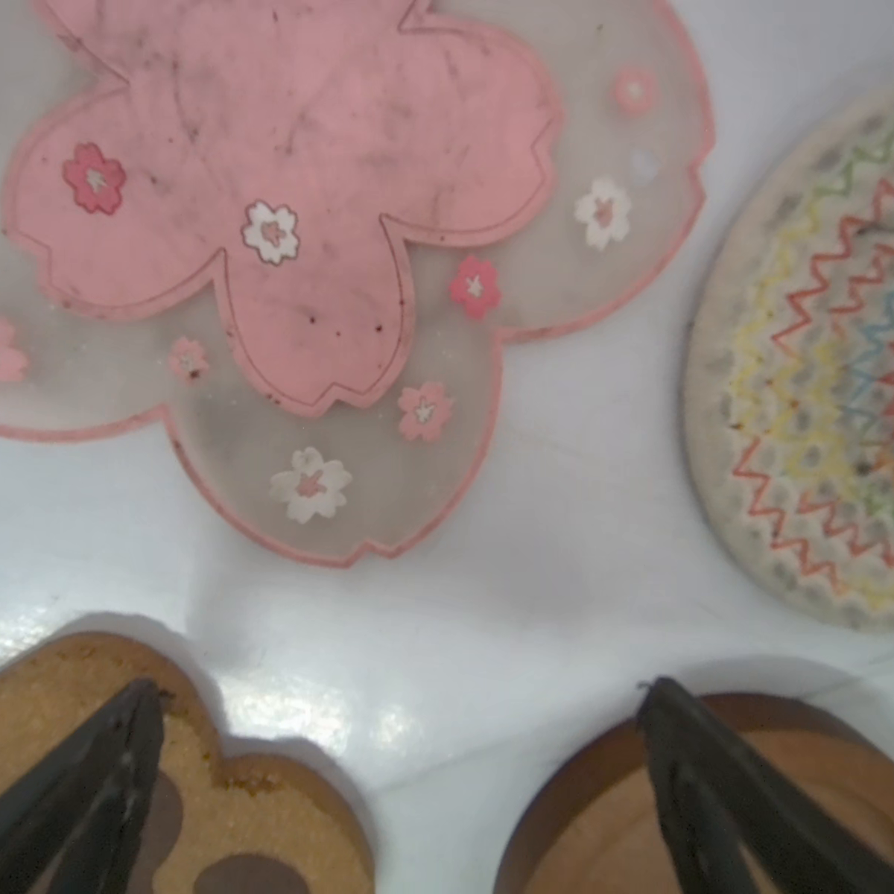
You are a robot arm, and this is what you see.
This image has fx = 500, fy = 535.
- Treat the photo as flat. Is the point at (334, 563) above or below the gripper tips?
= above
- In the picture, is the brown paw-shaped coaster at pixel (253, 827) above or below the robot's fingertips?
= below
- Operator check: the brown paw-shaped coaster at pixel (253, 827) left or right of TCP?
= left
